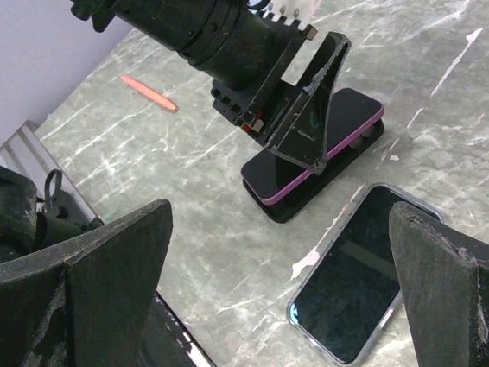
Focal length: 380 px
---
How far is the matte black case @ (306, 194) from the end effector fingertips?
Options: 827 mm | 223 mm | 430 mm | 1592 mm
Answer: 223 mm
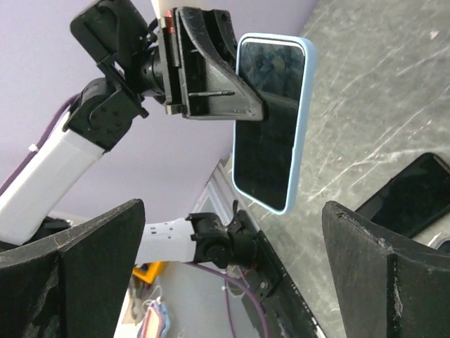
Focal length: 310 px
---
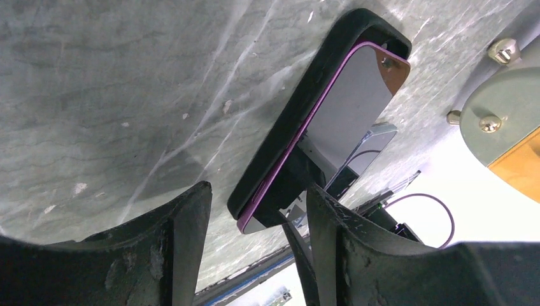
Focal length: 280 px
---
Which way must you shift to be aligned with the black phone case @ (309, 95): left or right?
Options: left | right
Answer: right
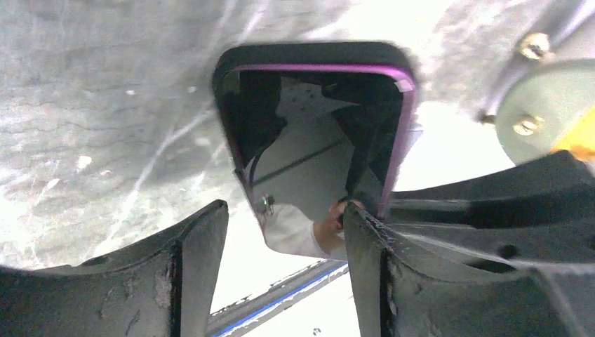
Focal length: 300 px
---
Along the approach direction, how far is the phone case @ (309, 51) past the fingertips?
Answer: 14 mm
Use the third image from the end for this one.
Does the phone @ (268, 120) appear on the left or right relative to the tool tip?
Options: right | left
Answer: right
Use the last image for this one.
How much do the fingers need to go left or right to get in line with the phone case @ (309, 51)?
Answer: 10 mm to the right
